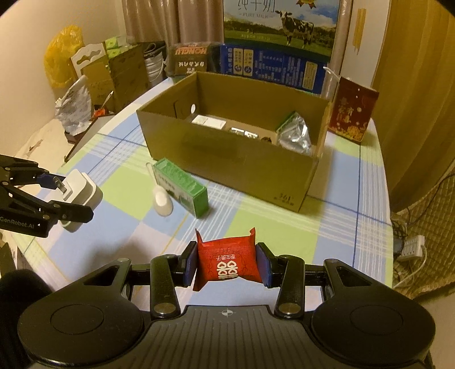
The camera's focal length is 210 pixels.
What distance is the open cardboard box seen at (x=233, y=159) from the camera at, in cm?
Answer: 33.6
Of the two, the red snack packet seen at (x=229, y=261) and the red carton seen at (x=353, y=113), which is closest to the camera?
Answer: red snack packet
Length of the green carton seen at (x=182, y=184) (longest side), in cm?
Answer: 12.6
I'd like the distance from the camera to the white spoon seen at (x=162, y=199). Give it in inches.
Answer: 14.5
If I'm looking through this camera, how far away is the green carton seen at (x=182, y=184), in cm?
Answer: 33.6
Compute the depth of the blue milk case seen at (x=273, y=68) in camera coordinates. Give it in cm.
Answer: 45.7
